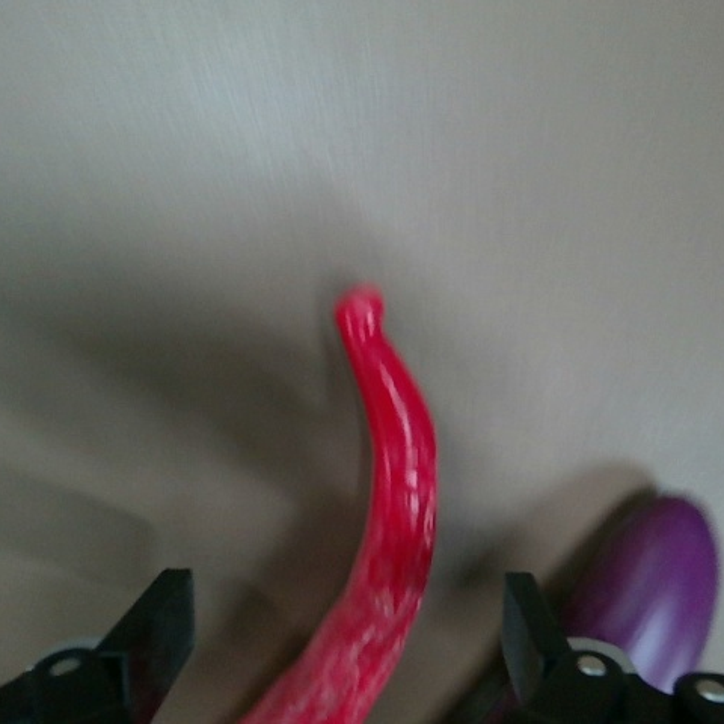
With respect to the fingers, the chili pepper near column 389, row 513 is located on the right.
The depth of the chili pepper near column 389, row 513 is 0.15 metres.
